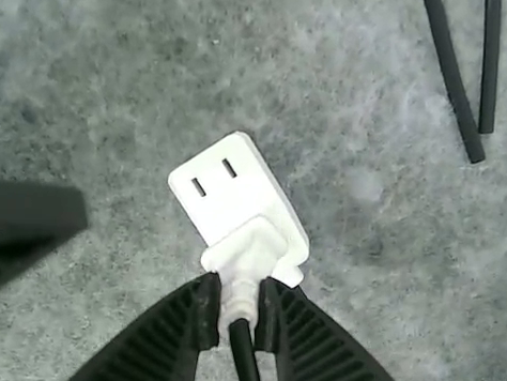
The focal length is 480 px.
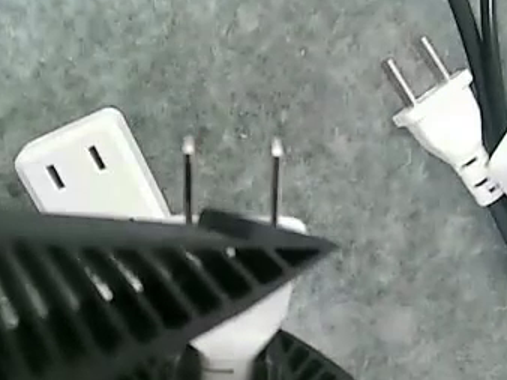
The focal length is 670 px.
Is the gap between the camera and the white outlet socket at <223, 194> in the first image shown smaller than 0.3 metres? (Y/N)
Y
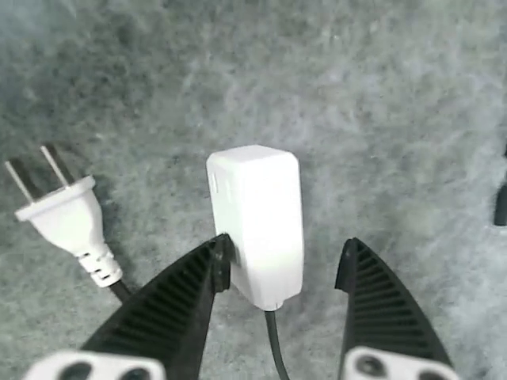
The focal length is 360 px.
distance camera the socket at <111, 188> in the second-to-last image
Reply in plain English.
About 0.184 metres.
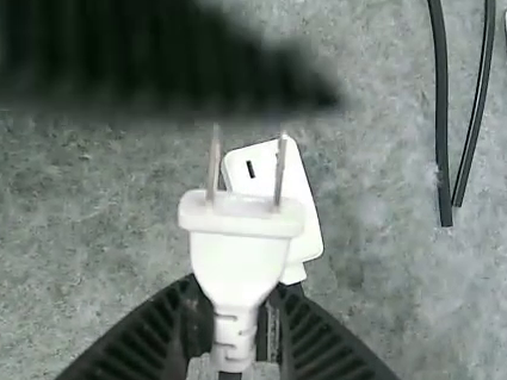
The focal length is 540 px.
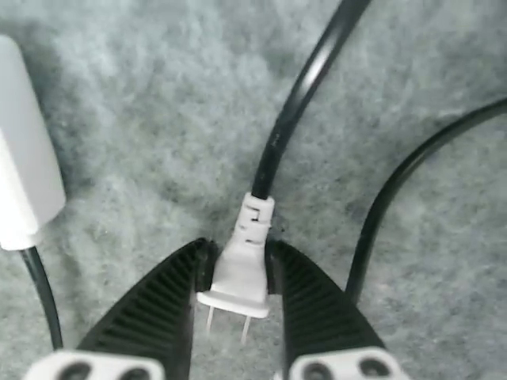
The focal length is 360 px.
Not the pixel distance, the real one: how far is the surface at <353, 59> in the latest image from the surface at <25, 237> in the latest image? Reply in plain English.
Somewhere around 0.102 metres.
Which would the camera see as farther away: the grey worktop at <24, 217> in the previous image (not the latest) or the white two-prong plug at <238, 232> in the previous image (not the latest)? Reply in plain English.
The more distant is the grey worktop.
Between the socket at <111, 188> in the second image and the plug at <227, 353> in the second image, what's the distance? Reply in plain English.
0.075 metres
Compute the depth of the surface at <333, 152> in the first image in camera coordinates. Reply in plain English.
Approximately 0.176 metres.
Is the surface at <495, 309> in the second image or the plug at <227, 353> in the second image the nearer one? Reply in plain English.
the plug at <227, 353> in the second image
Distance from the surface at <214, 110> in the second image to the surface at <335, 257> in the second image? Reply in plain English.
approx 0.059 metres
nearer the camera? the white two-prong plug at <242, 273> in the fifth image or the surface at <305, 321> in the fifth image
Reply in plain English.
That's the surface at <305, 321> in the fifth image.
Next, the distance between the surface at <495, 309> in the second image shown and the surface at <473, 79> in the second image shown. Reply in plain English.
About 0.075 metres apart.
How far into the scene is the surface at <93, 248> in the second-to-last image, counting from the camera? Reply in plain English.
That's 0.212 metres.
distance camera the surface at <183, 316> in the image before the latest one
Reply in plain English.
Close to 0.116 metres.
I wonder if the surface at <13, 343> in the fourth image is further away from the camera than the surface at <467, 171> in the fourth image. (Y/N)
N
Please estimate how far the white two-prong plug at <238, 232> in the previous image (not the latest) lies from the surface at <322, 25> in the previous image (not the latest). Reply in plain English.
approx 0.143 metres
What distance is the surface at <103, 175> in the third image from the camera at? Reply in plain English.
That's 0.126 metres.
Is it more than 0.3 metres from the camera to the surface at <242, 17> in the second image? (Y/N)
N
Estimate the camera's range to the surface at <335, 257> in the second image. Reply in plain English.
Looks like 0.212 metres.
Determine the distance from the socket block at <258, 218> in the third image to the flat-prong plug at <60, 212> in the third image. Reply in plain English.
About 0.066 metres, straight-line.
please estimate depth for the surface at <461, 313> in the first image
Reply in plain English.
Around 0.194 metres.
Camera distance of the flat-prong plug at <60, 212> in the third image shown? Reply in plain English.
0.118 metres.
